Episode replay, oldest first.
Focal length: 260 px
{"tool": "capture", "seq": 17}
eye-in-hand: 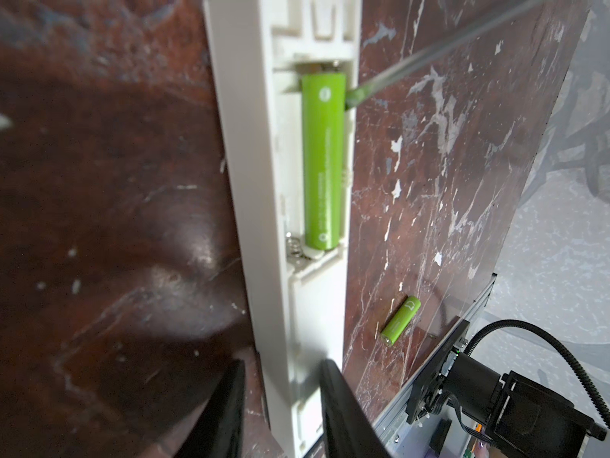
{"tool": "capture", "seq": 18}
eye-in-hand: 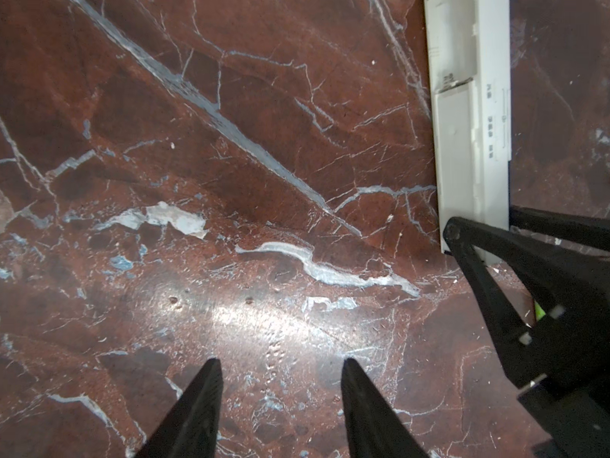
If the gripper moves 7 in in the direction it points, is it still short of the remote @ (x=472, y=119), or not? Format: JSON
{"value": false}
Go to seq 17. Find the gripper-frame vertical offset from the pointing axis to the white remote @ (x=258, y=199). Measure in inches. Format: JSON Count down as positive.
{"down_in": -2.5}
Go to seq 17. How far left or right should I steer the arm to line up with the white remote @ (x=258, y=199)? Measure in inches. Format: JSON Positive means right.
{"right_in": -0.2}
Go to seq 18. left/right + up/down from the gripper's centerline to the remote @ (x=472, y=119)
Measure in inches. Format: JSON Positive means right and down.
{"right_in": 3.9, "down_in": -3.0}
